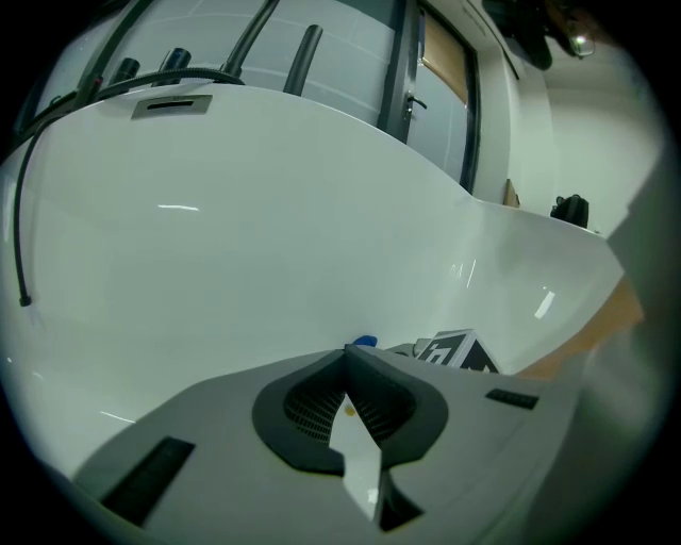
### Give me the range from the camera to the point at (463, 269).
~39.0 cm

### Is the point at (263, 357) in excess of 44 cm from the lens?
no

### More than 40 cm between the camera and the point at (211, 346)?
no

